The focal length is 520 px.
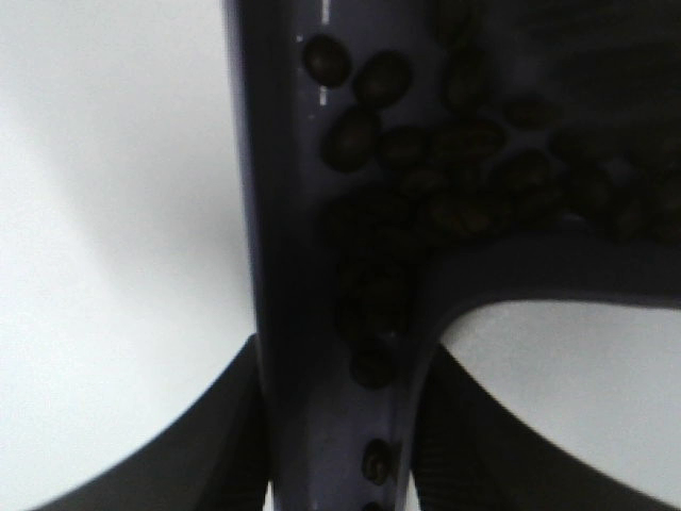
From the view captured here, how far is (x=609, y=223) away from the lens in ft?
0.311

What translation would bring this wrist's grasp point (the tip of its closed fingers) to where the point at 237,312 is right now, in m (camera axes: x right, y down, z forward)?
(-0.025, -0.011, 0.012)

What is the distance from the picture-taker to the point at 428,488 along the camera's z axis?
0.323 feet

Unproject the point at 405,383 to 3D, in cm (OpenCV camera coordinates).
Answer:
(1.5, 3.3, 11.6)

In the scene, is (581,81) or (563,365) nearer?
(581,81)

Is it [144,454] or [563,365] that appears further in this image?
[563,365]

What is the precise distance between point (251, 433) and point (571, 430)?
85 mm

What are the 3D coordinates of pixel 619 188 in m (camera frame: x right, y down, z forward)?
(0.049, -0.008, 0.092)

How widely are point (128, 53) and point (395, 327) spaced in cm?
7.7

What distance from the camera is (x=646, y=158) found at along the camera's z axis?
0.090 metres

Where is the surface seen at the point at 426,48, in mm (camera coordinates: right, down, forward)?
(15, -31, 88)

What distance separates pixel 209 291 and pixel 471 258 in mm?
65

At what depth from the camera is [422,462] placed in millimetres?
101

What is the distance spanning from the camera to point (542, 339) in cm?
12.0

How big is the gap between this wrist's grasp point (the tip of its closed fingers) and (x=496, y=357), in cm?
3.8

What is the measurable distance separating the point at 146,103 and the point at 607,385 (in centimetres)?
11.9

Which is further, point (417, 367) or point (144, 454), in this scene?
point (417, 367)

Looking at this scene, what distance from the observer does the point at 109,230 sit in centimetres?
12.7

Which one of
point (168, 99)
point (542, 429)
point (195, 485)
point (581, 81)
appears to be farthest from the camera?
point (542, 429)

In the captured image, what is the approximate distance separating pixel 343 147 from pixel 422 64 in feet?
0.065

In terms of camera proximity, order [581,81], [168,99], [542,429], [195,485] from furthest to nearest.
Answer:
1. [542,429]
2. [168,99]
3. [581,81]
4. [195,485]

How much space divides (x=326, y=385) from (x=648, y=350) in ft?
0.232

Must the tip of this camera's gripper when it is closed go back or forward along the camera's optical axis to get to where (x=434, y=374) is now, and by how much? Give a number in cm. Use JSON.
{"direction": "back", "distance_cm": 2.4}

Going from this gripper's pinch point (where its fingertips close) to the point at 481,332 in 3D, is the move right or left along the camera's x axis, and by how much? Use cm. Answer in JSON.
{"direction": "right", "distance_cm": 3.3}

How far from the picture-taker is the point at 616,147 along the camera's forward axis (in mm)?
90

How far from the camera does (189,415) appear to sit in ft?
0.273

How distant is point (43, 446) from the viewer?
0.177m
